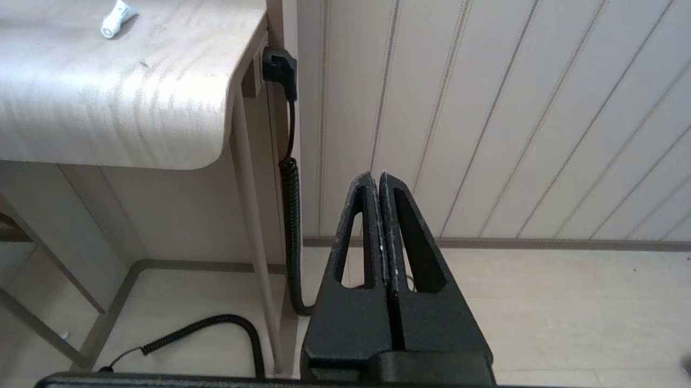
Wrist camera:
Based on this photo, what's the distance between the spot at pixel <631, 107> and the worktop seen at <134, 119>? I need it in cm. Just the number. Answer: 91.8
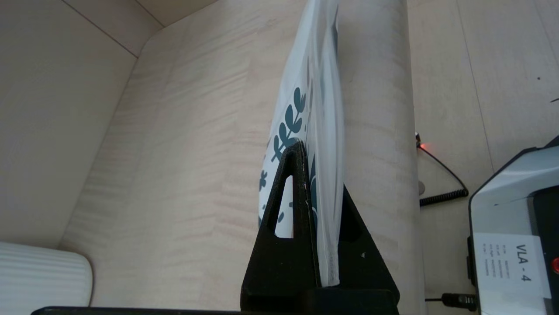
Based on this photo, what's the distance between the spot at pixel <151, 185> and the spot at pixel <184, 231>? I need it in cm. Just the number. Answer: 7.5
